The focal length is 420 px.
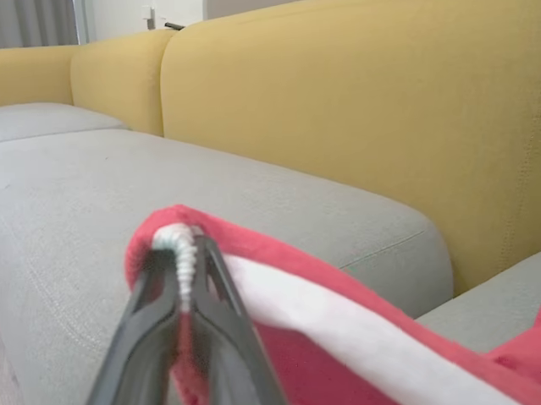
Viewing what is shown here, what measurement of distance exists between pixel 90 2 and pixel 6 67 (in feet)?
2.836

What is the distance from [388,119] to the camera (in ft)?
2.452

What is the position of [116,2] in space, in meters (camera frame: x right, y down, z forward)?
(-0.893, -1.180, 2.321)

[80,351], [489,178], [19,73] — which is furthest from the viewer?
[19,73]

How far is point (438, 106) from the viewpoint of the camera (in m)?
0.678

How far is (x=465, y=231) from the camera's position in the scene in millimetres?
683

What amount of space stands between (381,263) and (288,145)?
0.465 m

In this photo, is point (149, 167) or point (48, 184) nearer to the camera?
point (48, 184)

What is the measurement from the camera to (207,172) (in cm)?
74.3

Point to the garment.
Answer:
(401, 366)

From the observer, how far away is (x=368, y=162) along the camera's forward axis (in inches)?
31.03

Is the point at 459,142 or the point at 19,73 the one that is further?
the point at 19,73

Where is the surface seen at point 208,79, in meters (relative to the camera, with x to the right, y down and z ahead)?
(-0.173, -0.346, 1.157)

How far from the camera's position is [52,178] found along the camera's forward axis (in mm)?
705

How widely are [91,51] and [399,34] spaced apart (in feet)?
5.559

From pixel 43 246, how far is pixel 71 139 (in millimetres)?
636

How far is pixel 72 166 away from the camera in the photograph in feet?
2.540

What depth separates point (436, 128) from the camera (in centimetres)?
68.6
